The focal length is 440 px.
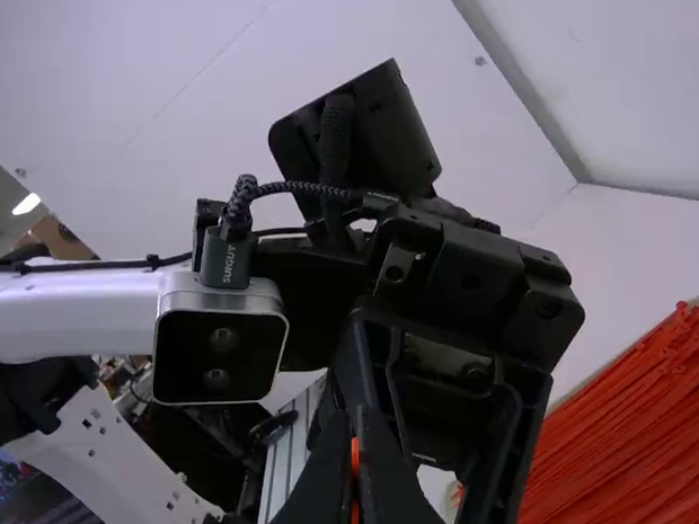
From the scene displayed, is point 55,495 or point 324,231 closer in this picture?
point 324,231

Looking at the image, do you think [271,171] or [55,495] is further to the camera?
[55,495]

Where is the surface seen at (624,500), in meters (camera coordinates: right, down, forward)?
(0.232, 0.202, 0.364)

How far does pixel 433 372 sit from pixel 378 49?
748mm

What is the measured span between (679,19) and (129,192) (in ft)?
2.68

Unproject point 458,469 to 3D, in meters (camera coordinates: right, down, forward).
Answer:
(0.035, 0.067, 0.141)

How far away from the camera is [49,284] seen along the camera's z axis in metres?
0.28

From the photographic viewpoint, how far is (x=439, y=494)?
1.679 ft

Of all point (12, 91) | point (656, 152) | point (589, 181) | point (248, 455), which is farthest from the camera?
point (248, 455)

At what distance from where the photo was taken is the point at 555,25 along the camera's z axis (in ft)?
2.07

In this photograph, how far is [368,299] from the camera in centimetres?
14.6

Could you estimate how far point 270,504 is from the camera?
0.68m

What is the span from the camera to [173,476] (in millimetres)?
402

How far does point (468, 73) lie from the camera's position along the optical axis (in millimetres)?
791

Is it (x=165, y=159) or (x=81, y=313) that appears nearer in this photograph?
(x=81, y=313)

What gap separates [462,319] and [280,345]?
6.3 cm

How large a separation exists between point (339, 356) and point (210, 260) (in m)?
0.05

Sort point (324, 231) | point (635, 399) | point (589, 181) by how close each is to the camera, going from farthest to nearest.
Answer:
1. point (589, 181)
2. point (635, 399)
3. point (324, 231)

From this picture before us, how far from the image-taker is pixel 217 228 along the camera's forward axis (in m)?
0.14

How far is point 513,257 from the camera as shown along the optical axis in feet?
0.45

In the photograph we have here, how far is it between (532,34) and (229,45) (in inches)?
19.37

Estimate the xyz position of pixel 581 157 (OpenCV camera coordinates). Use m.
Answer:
(0.437, -0.198, 0.829)

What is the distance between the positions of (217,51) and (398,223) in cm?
73.3
